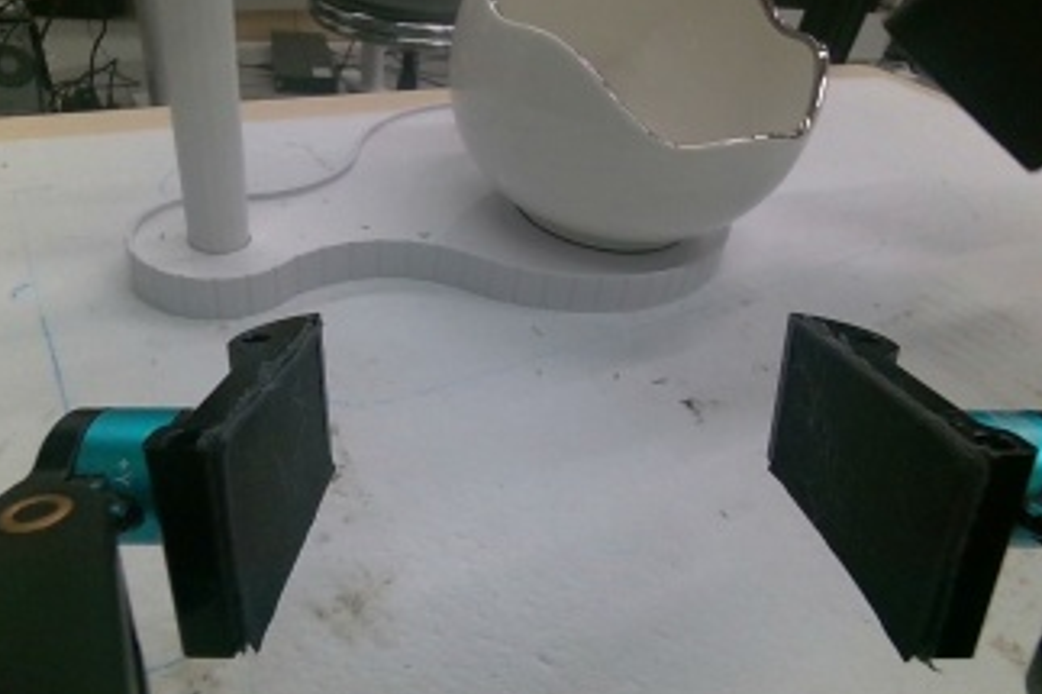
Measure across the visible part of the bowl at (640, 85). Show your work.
Physical span ≈ 12.7 cm
Edges: (456, 109), (817, 109)
Span in pixels = 817 - 456 = 361 px
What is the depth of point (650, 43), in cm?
31.0
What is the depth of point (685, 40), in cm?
30.1
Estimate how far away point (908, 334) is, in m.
0.285
